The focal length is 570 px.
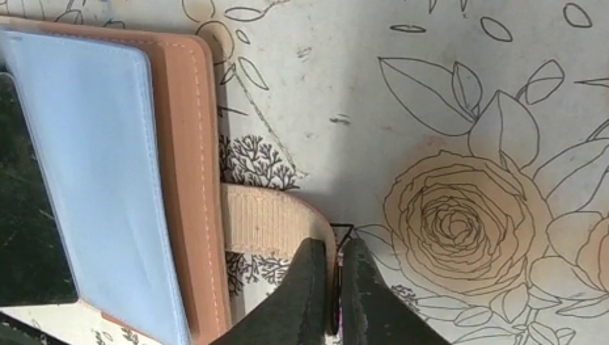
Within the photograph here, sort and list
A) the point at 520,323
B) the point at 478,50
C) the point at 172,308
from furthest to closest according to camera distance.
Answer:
the point at 172,308
the point at 520,323
the point at 478,50

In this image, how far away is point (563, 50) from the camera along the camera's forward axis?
0.361ft

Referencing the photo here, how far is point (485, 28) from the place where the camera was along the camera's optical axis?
116mm

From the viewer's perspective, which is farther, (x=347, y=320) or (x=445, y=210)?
(x=445, y=210)

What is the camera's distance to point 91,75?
0.153 metres

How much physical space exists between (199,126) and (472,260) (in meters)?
0.077

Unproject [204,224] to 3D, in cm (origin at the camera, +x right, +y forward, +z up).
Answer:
(-2.8, 16.0, -1.5)

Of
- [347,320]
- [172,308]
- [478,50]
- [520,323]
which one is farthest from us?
[172,308]

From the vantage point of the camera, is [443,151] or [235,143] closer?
[443,151]

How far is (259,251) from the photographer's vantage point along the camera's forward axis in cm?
16.5

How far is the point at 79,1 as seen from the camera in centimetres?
16.3

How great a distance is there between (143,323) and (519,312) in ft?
0.387

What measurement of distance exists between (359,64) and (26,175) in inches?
4.67

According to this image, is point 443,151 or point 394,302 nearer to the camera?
point 394,302

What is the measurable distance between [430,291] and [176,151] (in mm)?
77

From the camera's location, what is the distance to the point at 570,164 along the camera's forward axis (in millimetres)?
118

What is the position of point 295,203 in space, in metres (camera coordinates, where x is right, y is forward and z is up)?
(-0.002, 0.153, -0.009)

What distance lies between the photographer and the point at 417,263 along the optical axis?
145mm

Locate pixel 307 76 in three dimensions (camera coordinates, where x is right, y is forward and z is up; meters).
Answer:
(0.001, 0.139, 0.023)

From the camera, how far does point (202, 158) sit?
15.2cm

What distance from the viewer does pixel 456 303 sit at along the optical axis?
0.144 m

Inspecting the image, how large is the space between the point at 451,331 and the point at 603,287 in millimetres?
41

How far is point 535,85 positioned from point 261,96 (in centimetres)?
6.7
